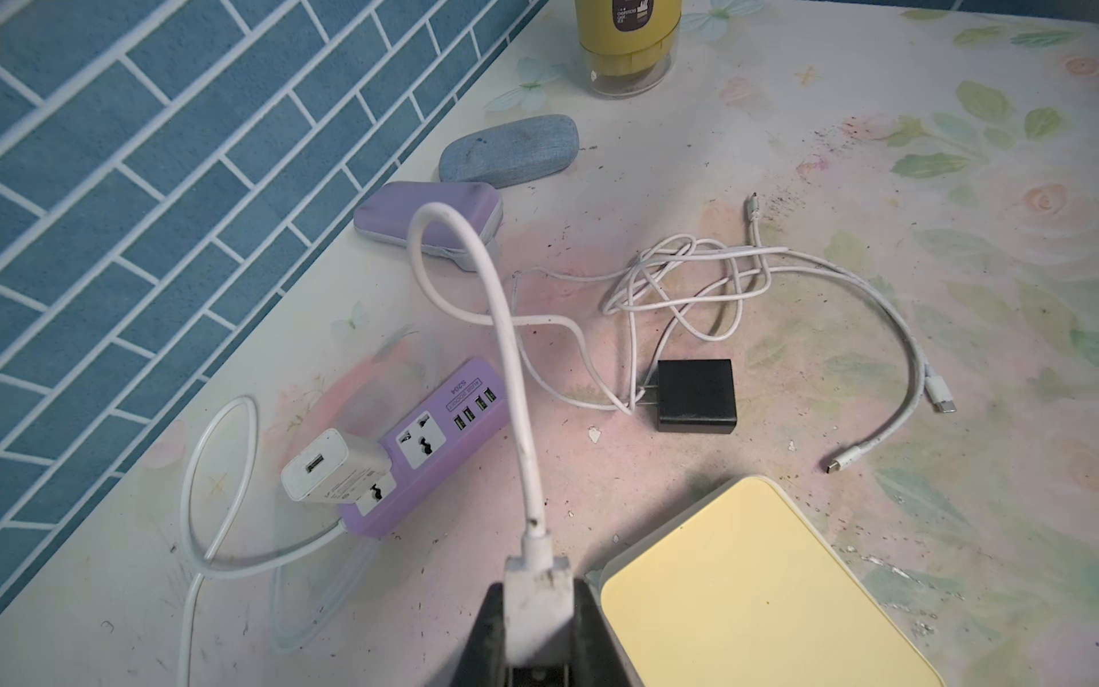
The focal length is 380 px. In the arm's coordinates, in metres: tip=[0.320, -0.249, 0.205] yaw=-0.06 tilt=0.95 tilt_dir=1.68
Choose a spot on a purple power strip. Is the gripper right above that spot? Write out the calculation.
Purple power strip: at (459, 416)
Where the gripper would land: (537, 585)
Gap right in the image ≈ -0.100 m
Gap up in the image ≈ 0.106 m
Image right, in the arm's axes = (cos(yaw), sin(yaw)) = (cos(-0.06), sin(-0.06)) = (0.998, -0.060)
Image up, in the arm's axes = (-sin(yaw), cos(yaw)) = (0.060, 0.998)
Move = gap right × image right + gap up × image up = -0.100 × (0.998, -0.060) + 0.106 × (0.060, 0.998) = (-0.093, 0.112) m
Target = tip + move = (0.320, -0.249) + (-0.093, 0.112) = (0.227, -0.137) m
Length of the move = √((-0.093)² + 0.112²) = 0.146 m
Lined up (within 0.02 m)? 0.146 ≥ 0.02, so no
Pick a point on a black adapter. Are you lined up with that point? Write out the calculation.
Black adapter: at (696, 399)
Where the gripper would land: (537, 585)
Gap right in the image ≈ 0.076 m
Gap up in the image ≈ 0.104 m
Image right, in the arm's axes = (cos(yaw), sin(yaw)) = (cos(-0.06), sin(-0.06)) = (0.998, -0.060)
Image up, in the arm's axes = (-sin(yaw), cos(yaw)) = (0.060, 0.998)
Move = gap right × image right + gap up × image up = 0.076 × (0.998, -0.060) + 0.104 × (0.060, 0.998) = (0.082, 0.099) m
Target = tip + move = (0.320, -0.249) + (0.082, 0.099) = (0.402, -0.150) m
Length of the move = √(0.082² + 0.099²) = 0.129 m
Lined up (within 0.02 m)? 0.129 ≥ 0.02, so no
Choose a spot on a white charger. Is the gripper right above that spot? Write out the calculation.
White charger: at (341, 464)
Where the gripper would land: (537, 585)
Gap right in the image ≈ -0.155 m
Gap up in the image ≈ 0.062 m
Image right, in the arm's axes = (cos(yaw), sin(yaw)) = (cos(-0.06), sin(-0.06)) = (0.998, -0.060)
Image up, in the arm's axes = (-sin(yaw), cos(yaw)) = (0.060, 0.998)
Move = gap right × image right + gap up × image up = -0.155 × (0.998, -0.060) + 0.062 × (0.060, 0.998) = (-0.151, 0.071) m
Target = tip + move = (0.320, -0.249) + (-0.151, 0.071) = (0.169, -0.178) m
Length of the move = √((-0.151)² + 0.071²) = 0.167 m
Lined up (within 0.02 m)? 0.167 ≥ 0.02, so no
